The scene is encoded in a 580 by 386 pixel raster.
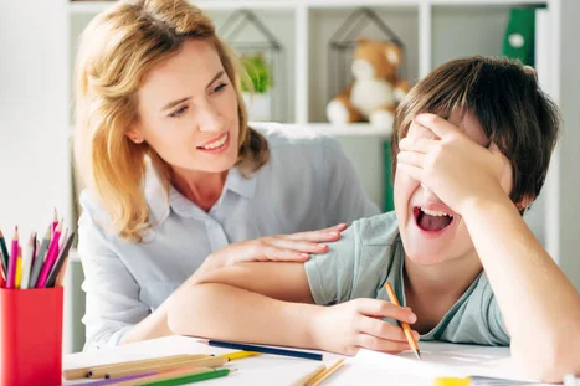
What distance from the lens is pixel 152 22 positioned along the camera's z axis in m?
1.68

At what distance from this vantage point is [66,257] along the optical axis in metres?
0.92

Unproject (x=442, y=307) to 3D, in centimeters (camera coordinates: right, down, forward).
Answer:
(22, 17, 130)

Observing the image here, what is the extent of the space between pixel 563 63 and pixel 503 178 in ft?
6.56

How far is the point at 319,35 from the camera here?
3170 millimetres

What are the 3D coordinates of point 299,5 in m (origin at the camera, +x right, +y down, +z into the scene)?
(0.03, -0.60, 2.89)

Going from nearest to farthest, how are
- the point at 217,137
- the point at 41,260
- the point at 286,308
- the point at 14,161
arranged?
the point at 41,260 < the point at 286,308 < the point at 217,137 < the point at 14,161

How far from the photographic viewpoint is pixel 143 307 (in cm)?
179

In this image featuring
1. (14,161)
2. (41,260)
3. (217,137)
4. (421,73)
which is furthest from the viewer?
(14,161)

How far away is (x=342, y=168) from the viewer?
6.40 ft

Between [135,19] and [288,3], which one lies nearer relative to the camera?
[135,19]

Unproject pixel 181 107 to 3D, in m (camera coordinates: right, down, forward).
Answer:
(-0.20, -0.16, 1.65)

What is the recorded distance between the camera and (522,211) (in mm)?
1379

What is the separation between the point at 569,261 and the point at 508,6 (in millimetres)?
902

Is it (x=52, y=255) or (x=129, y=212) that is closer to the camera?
(x=52, y=255)

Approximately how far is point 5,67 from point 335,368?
279 centimetres

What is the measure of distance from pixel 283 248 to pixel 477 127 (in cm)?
34

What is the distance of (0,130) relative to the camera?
3.45 metres

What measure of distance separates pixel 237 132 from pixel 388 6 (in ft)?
4.44

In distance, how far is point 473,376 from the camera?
0.93 m

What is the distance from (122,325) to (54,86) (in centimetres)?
186

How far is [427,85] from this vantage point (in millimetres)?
1324

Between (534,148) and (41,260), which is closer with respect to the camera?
(41,260)
